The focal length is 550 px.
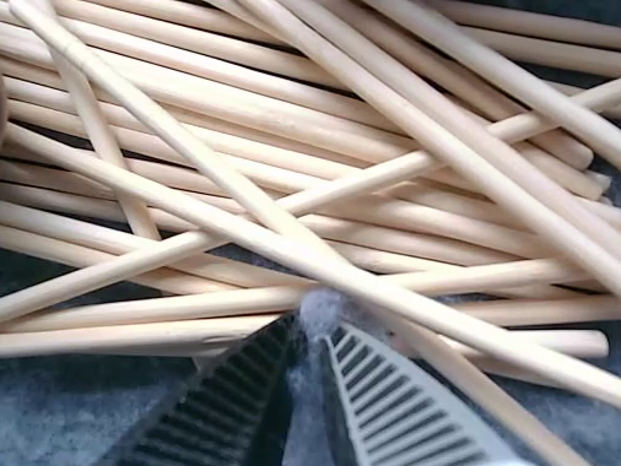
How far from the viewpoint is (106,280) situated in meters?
0.13

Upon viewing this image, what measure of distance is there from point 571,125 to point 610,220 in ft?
0.07

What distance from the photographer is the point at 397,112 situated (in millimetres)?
120

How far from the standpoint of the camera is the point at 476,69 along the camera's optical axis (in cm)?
12.1

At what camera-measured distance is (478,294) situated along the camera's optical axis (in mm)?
127

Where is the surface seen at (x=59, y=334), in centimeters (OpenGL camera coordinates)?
(-5.9, -2.4, -13.3)

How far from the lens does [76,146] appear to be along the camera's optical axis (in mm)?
153

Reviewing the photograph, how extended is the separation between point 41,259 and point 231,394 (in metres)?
0.09

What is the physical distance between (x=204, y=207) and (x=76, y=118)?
0.05m

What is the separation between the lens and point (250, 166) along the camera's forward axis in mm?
135

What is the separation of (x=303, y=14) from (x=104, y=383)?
0.10 m

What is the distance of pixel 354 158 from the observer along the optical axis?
13.5 centimetres

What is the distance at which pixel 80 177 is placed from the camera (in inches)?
5.83

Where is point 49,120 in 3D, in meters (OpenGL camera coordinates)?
(-0.069, 0.030, -0.149)

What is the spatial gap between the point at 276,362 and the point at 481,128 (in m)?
0.06

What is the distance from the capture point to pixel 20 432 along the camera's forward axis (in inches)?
5.85

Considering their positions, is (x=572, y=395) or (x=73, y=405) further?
(x=73, y=405)

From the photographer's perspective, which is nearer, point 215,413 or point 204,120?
point 215,413

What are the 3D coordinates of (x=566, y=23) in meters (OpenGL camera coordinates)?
(0.061, 0.050, -0.131)

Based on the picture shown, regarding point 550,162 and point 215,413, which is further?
point 550,162

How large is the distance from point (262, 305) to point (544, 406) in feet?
0.23

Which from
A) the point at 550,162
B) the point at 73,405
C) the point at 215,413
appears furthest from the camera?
the point at 73,405

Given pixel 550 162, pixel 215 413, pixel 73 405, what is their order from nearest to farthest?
pixel 215 413 → pixel 550 162 → pixel 73 405
